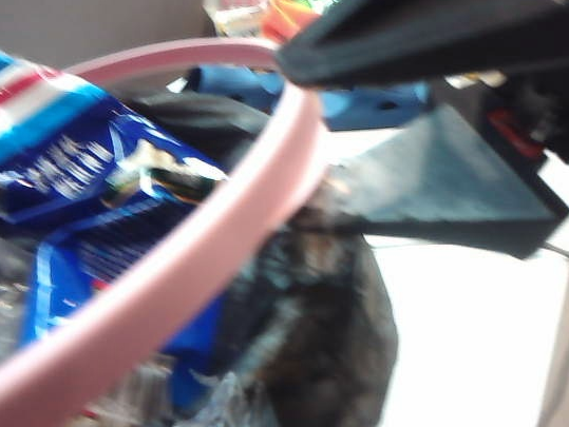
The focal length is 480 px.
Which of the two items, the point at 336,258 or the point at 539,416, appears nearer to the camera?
the point at 336,258

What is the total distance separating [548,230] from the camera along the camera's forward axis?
13.3 centimetres

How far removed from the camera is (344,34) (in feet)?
0.289

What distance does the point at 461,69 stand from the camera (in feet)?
0.273

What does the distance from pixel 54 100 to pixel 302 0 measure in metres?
0.839

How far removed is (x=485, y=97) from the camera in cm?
15.5

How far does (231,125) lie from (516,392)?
0.326m

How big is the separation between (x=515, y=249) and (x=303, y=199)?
2.60 inches

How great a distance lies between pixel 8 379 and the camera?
8.8 centimetres

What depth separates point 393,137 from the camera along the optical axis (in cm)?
14.0

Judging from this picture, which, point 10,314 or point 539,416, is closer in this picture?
point 10,314

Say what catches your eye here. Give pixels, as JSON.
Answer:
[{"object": "ring lid", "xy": [157, 282]}]

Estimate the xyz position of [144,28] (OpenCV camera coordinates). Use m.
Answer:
(-0.238, -0.314, 0.818)

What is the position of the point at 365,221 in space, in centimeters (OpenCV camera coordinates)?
(2.1, 0.2, 12.1)

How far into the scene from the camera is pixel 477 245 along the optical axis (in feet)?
0.441

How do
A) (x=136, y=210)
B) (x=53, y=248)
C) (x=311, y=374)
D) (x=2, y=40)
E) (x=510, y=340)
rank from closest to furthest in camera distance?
(x=311, y=374), (x=53, y=248), (x=136, y=210), (x=510, y=340), (x=2, y=40)

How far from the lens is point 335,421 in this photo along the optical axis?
140 millimetres

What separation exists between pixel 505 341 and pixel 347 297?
338mm
